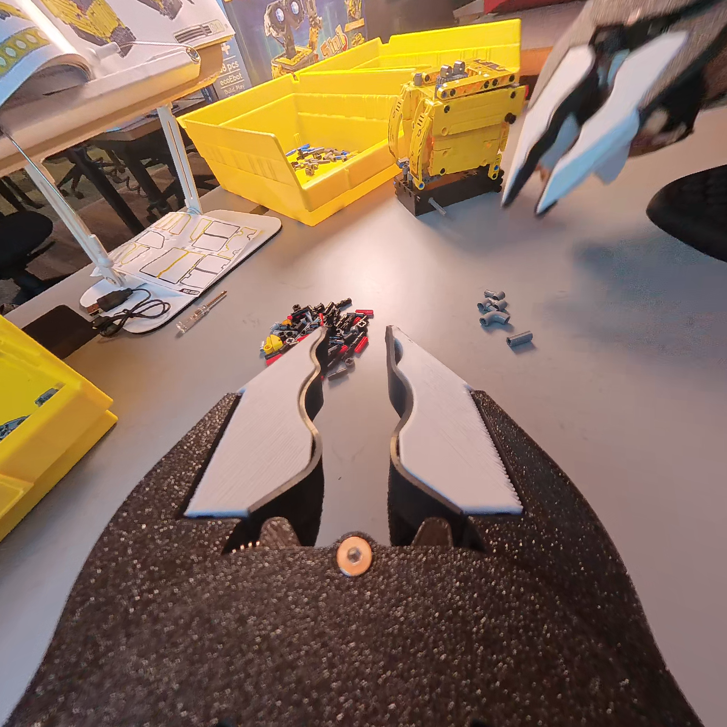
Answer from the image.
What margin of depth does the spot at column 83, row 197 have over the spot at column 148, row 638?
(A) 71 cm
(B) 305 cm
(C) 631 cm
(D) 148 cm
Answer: (B)
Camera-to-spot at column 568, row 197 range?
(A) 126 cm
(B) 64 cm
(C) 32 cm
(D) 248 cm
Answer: (C)
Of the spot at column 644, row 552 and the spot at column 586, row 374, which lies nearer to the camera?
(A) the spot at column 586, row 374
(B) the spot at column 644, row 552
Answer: (B)
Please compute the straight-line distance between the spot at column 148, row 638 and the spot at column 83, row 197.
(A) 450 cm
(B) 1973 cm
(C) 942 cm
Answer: (A)
